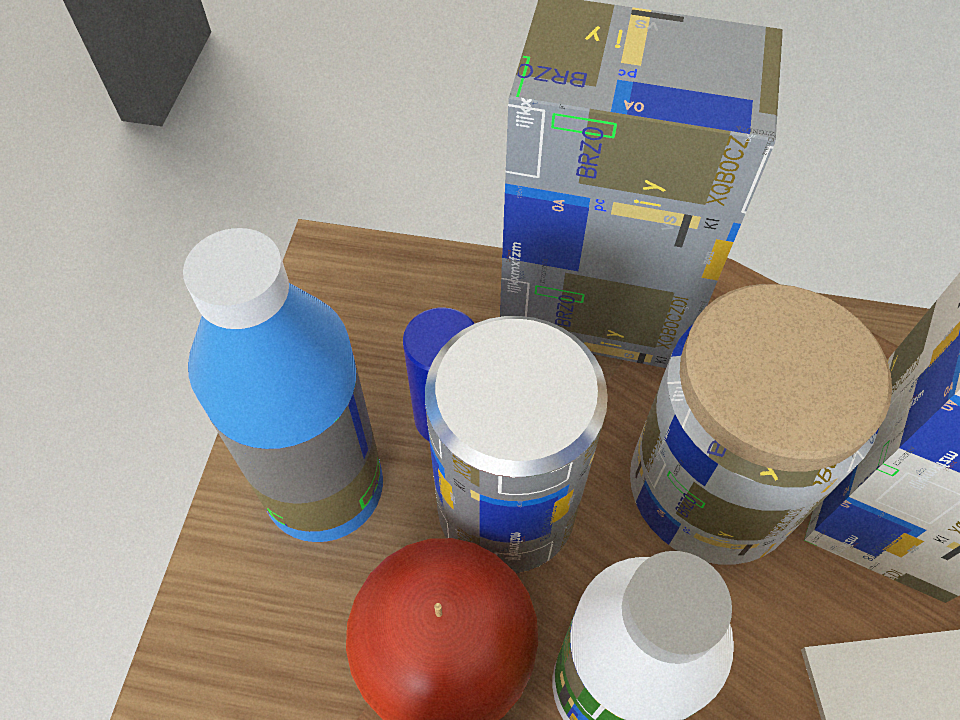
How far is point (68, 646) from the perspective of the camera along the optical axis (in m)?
1.22

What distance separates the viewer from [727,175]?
0.32m

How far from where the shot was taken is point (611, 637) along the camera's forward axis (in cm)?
26.1

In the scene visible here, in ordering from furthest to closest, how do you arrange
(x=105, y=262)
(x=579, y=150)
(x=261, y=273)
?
(x=105, y=262) → (x=579, y=150) → (x=261, y=273)

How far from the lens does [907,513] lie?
1.101 feet

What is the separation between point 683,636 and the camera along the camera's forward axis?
0.24 metres

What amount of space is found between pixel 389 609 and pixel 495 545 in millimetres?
58

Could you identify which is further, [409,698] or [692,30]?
[692,30]

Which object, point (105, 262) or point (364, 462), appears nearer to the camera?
point (364, 462)

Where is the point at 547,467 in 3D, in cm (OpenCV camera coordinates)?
(2.3, 3.7, 28.4)

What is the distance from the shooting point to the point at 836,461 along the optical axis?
29.6 cm

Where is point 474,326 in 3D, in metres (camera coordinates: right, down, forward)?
(-0.002, -0.013, 0.312)

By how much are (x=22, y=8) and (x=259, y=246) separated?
2.14 metres

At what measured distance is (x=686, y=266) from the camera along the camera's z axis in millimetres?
368

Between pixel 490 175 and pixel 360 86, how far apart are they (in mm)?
387

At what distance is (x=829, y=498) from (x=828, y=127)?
63.38 inches

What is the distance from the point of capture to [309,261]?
48.0 centimetres
